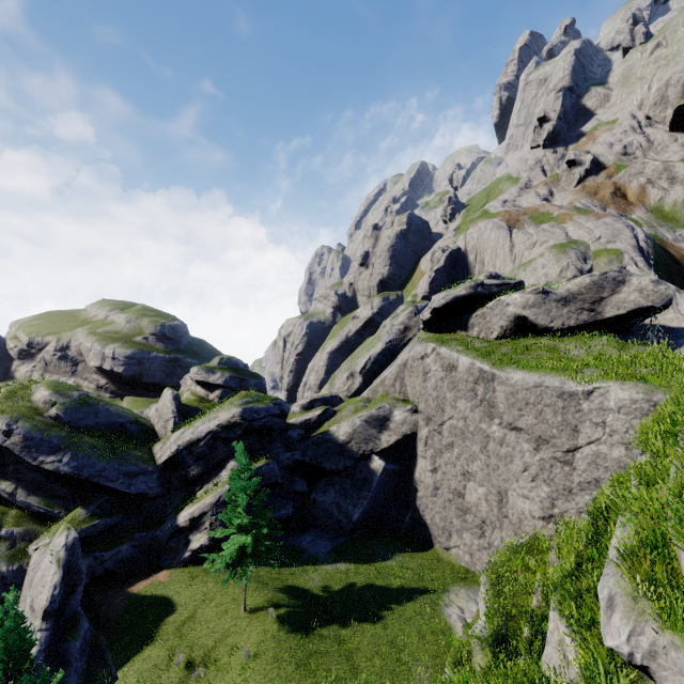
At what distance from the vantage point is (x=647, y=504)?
8.13 meters

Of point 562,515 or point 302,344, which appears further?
point 302,344

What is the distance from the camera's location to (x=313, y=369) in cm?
6550

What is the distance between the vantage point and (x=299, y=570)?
26875 mm

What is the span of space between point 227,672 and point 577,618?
17.7m

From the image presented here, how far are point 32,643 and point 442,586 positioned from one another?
2343 cm

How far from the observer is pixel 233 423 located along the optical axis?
2858 cm

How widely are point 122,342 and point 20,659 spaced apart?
4966 cm

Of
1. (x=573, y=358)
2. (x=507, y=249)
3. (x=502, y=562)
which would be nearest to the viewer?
(x=502, y=562)

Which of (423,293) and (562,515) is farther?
(423,293)

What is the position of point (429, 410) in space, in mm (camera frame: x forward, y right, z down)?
(30781, 7840, 6204)

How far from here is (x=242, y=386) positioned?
132 ft

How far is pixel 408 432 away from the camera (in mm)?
32531

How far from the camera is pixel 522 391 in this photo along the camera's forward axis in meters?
22.2

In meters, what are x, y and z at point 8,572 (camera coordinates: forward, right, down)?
(24.31, -23.74, 16.37)

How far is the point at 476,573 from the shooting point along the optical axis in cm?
2572

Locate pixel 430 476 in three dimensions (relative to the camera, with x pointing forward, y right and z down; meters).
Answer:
(31.33, 8.08, 12.29)

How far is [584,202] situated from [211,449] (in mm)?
63577

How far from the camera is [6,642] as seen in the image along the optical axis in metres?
10.2

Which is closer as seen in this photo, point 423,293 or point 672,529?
point 672,529

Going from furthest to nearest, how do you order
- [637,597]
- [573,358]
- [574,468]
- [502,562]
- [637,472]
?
[573,358] > [574,468] > [502,562] > [637,472] > [637,597]

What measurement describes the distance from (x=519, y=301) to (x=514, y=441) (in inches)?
481

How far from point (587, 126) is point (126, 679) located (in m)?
109
